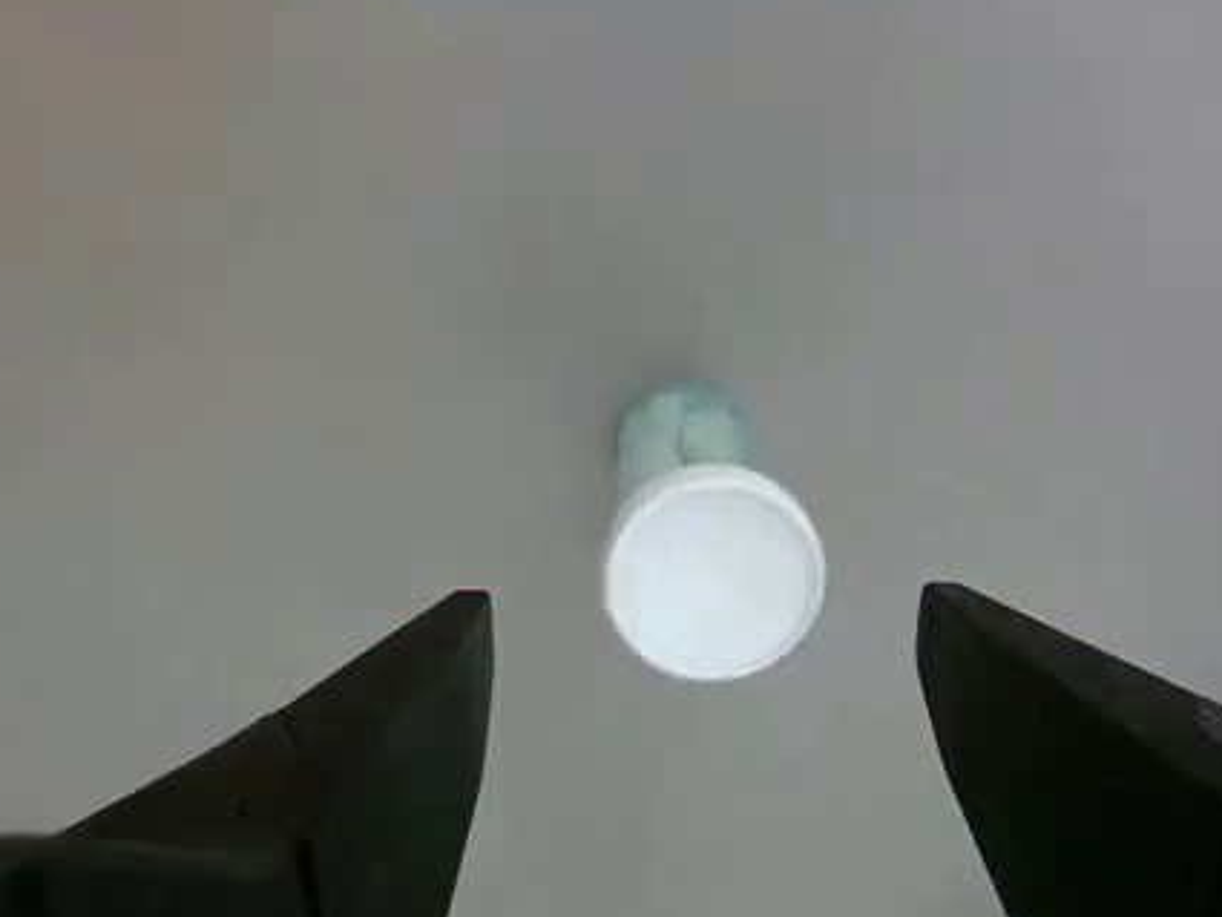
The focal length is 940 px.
the white cap aperture needed (cm)	2.8
the white cap range from camera (cm)	12.0
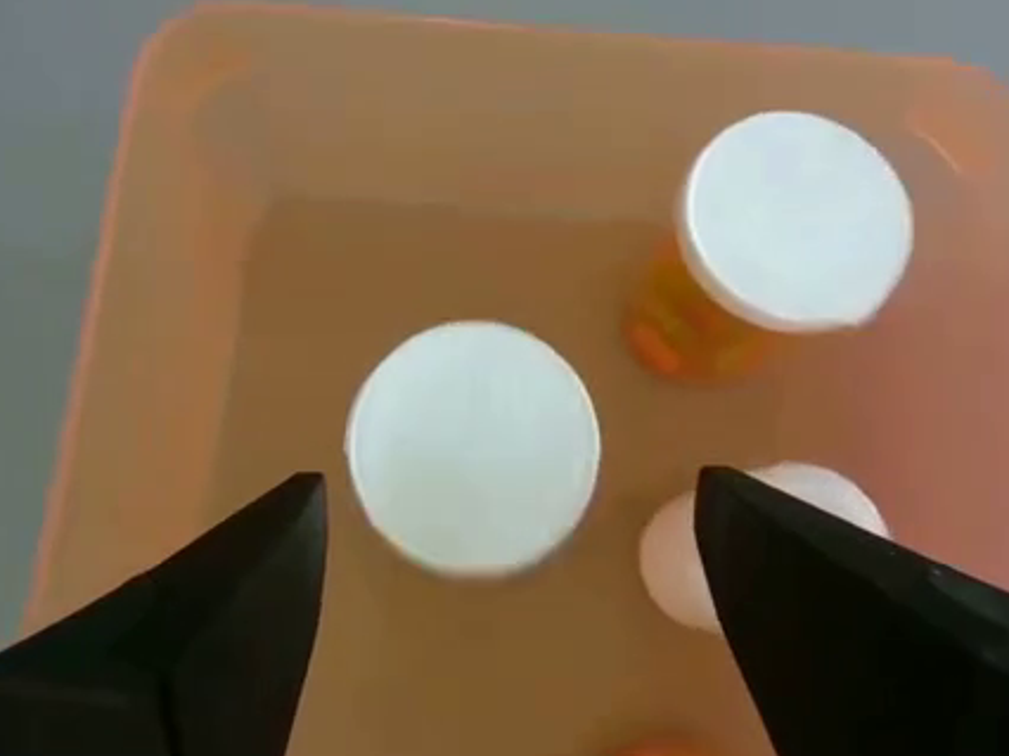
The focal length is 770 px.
the orange bin range from camera (cm)	20.4
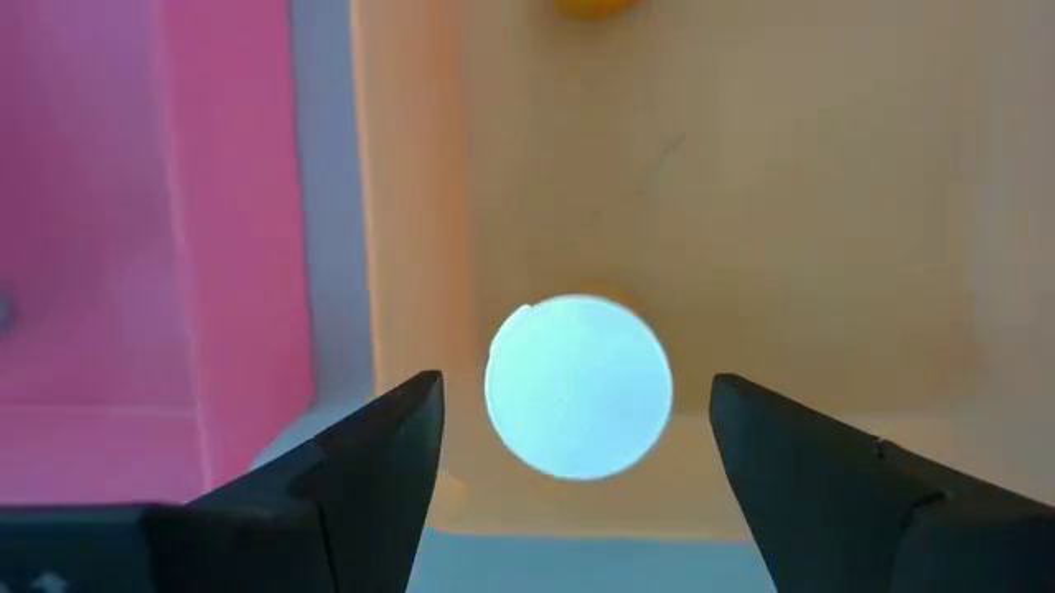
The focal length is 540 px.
the white cap range from camera (cm)	13.5
